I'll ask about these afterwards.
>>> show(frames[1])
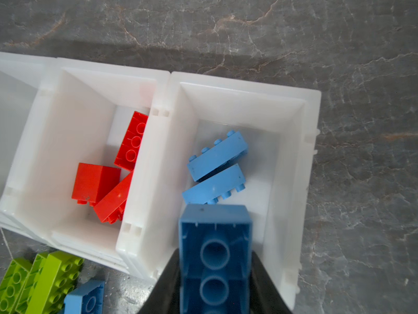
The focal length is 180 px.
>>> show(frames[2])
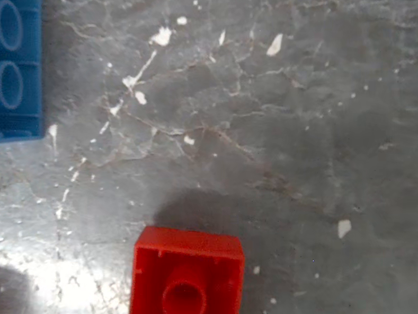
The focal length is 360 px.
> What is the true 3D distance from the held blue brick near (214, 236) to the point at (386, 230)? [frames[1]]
The actual distance between the held blue brick near (214, 236) and the point at (386, 230) is close to 20.3 cm.
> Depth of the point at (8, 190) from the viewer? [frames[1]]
The z-distance from the camera to the point at (8, 190) is 16.3 cm.
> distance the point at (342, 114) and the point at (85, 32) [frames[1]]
The estimated distance from the point at (85, 32) to the point at (342, 114) is 38.1 cm.
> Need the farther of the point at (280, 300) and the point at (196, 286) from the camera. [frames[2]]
Comparing the point at (280, 300) with the point at (196, 286), the object at greater depth is the point at (280, 300).
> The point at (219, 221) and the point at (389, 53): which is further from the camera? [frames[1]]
Between the point at (389, 53) and the point at (219, 221), the one that lies farther from the camera is the point at (389, 53).
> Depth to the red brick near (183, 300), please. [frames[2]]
The estimated depth of the red brick near (183, 300) from the camera is 10.4 cm.
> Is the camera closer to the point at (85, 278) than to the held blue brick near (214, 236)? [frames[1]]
nope
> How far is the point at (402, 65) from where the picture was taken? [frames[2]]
Relative to the camera, the point at (402, 65) sits at a depth of 11.9 cm.
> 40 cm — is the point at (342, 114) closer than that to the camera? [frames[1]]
yep
